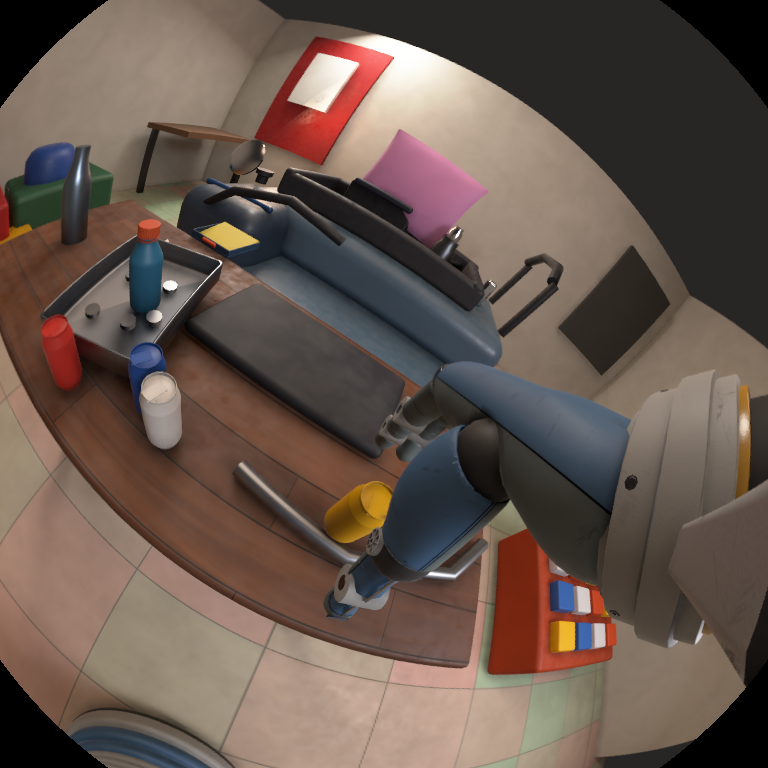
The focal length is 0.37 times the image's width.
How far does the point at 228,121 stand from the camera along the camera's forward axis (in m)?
2.225

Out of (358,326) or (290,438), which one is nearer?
(290,438)

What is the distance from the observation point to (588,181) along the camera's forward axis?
1.901 m

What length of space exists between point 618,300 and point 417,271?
2.729m

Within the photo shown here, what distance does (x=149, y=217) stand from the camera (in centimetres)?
47.2

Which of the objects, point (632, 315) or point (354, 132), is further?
point (632, 315)

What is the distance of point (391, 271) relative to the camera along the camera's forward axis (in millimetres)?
1386

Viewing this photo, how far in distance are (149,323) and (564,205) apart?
3401 millimetres

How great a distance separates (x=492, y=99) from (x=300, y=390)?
340.3 centimetres

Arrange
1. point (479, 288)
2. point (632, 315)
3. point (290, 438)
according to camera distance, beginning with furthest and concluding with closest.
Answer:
point (632, 315), point (479, 288), point (290, 438)

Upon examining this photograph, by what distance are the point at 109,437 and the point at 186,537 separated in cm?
14.3

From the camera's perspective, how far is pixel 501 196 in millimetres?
2318

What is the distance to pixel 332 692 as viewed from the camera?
56.8 centimetres

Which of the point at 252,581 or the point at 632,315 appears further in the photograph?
the point at 632,315

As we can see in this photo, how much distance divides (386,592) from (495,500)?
0.109 m

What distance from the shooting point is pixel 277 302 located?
19.20 inches

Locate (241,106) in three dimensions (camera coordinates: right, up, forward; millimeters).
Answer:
(-1850, 3603, 2090)

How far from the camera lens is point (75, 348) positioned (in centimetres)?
18.4

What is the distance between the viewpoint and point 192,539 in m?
0.207

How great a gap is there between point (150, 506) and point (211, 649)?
0.851 metres

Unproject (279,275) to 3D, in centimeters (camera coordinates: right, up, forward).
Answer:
(-53.5, 55.6, 132.1)

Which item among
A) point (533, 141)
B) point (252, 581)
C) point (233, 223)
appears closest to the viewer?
point (252, 581)

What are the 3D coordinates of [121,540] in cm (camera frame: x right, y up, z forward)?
(-88.6, -52.8, 56.2)
